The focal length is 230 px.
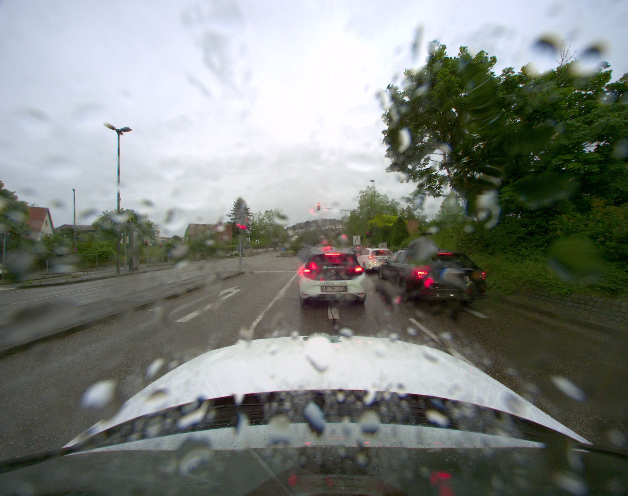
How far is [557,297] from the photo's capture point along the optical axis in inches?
226

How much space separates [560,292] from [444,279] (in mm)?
2950

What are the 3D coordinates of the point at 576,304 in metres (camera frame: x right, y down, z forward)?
(5.76, 1.28, 5.24)

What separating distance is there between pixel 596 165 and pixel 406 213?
73580 millimetres

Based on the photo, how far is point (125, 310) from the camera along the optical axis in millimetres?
5518

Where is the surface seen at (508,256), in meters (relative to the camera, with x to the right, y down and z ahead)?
(6.25, 0.32, 7.71)

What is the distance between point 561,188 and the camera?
7.72 m

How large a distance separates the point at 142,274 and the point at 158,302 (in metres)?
12.7

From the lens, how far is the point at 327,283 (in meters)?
5.83

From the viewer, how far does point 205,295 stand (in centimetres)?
778

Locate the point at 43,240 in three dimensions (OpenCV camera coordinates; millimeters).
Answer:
(-41463, -848, 35437)

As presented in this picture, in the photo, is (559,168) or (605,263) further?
(559,168)

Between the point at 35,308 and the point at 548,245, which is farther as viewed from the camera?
the point at 548,245

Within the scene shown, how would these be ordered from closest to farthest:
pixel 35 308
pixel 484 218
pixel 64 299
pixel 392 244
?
1. pixel 35 308
2. pixel 64 299
3. pixel 484 218
4. pixel 392 244

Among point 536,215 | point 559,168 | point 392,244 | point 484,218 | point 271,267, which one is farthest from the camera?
point 392,244

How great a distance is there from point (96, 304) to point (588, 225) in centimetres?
1333

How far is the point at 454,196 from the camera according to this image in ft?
42.7

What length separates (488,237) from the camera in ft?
34.9

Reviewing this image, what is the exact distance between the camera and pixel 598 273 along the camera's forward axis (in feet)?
18.9

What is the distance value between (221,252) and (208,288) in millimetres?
36854

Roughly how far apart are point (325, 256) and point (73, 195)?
40.8 metres

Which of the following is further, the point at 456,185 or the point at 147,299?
the point at 456,185

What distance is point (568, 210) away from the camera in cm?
772
